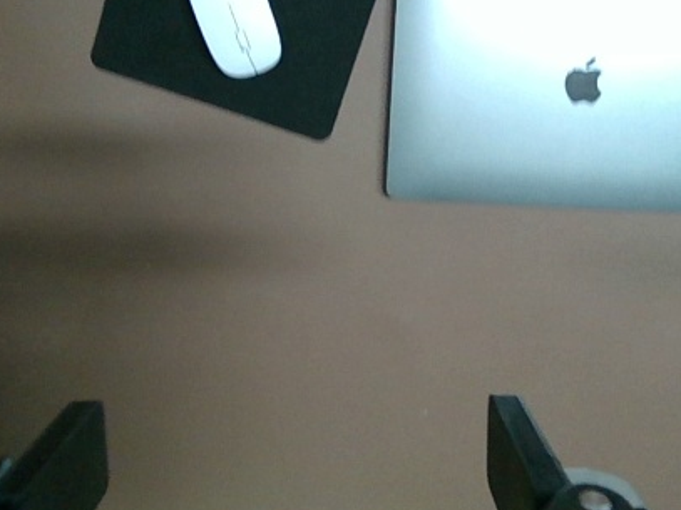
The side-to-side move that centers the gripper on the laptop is 193mm to the right.
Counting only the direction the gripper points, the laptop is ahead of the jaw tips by 360mm.
